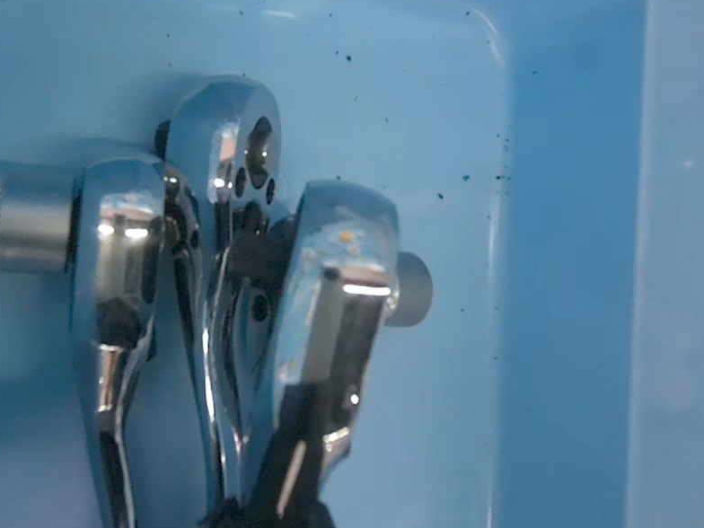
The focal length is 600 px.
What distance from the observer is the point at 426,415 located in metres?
0.17

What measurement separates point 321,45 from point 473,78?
45 millimetres

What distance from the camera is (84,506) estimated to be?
123 mm

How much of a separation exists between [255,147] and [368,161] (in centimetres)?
4.5

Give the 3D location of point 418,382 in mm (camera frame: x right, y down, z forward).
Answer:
(16, 27, 164)

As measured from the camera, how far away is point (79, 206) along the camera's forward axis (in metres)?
0.10

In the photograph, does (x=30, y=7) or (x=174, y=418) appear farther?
(x=174, y=418)

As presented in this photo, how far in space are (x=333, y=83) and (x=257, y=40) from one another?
21mm

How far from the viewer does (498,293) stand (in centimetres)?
17.4

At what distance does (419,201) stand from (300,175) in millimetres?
34

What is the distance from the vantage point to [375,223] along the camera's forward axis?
86mm

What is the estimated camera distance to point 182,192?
0.336 ft

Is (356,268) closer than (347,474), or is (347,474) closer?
(356,268)

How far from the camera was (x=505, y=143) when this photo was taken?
0.17m

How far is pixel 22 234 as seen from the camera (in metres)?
0.09

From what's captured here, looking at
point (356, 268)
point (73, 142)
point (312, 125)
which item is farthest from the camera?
point (312, 125)

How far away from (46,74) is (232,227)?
4.6cm

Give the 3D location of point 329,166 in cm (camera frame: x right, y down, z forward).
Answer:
(-0.6, -2.2, 14.1)

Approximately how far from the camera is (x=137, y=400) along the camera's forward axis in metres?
0.12

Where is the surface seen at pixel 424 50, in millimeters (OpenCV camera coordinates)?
(18, -51, 150)

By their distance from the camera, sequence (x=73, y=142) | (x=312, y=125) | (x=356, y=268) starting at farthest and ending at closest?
(x=312, y=125)
(x=73, y=142)
(x=356, y=268)

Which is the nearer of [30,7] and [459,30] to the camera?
[30,7]
